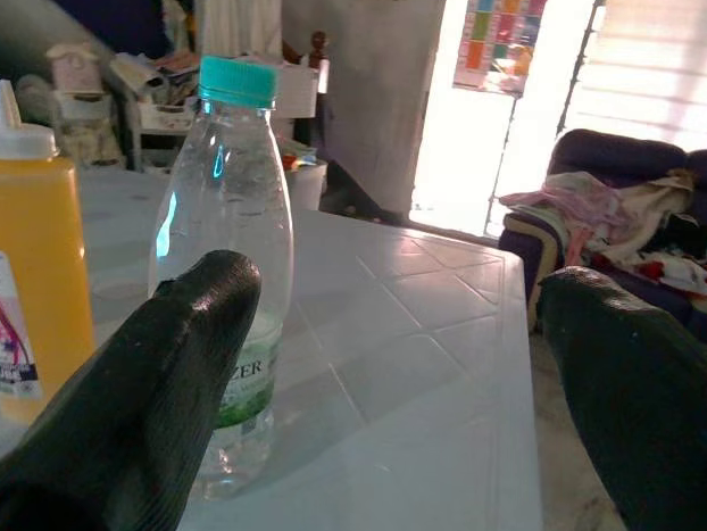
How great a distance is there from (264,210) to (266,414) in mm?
107

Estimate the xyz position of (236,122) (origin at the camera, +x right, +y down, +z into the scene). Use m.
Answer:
(-0.046, -0.056, 0.180)

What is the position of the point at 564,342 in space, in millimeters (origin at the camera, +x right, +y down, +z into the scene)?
(41, 15, 90)

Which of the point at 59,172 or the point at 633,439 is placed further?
the point at 59,172

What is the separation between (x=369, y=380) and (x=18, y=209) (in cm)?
24.8

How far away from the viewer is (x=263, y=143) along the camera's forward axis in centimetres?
18.4

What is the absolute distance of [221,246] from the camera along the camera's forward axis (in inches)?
7.40

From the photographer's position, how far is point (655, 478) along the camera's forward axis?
0.07 meters

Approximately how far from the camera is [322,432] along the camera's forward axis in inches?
11.66

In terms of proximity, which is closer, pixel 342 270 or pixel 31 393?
pixel 31 393

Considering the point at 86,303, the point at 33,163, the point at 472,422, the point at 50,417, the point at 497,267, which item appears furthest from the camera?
the point at 497,267

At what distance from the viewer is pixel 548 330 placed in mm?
99

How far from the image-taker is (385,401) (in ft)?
1.09

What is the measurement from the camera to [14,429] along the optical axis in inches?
10.57

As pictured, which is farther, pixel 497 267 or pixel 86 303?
pixel 497 267

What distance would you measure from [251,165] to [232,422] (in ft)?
0.39

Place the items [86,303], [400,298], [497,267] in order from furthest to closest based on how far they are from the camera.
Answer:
1. [497,267]
2. [400,298]
3. [86,303]

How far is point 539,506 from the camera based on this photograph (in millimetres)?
259

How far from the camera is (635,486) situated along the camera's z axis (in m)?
0.07

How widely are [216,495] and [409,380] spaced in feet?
0.56

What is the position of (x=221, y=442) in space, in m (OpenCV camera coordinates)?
(-0.063, 0.085, 0.221)

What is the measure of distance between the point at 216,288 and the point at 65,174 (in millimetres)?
201

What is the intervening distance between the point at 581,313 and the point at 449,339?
35.4cm
